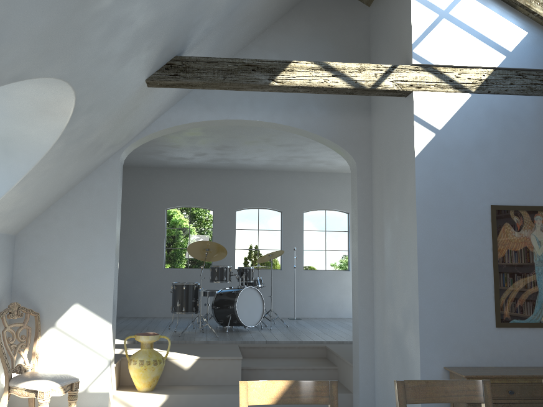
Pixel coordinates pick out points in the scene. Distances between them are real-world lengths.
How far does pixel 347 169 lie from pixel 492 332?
6.51 m

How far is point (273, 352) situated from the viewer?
7.39 meters

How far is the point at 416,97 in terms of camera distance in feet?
16.1

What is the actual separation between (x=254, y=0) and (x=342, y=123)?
1.75m

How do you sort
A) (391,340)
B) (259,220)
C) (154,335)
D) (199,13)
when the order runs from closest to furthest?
1. (199,13)
2. (391,340)
3. (154,335)
4. (259,220)

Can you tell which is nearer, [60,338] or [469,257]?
[469,257]

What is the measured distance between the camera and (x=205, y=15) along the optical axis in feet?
14.6

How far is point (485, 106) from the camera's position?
4978 mm

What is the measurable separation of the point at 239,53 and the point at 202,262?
5.76 m

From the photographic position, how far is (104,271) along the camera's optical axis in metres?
5.67

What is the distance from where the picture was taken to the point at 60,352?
5.54 meters

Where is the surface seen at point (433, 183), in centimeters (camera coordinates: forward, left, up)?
(484, -141, 17)

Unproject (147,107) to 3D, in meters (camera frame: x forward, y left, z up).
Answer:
(5.34, 1.21, 0.94)

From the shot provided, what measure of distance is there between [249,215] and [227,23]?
6.47 meters

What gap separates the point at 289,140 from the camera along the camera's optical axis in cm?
851

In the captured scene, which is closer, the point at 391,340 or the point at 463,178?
the point at 463,178

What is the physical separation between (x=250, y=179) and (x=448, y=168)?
6612mm

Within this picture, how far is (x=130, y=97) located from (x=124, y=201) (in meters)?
6.39

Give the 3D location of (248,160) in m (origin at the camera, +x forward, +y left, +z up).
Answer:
(10.10, 0.42, 0.80)

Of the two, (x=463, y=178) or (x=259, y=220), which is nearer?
(x=463, y=178)

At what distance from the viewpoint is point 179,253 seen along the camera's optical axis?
36.0 ft

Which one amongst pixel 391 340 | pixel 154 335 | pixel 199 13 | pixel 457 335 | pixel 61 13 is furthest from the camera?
pixel 154 335

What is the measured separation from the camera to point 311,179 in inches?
446
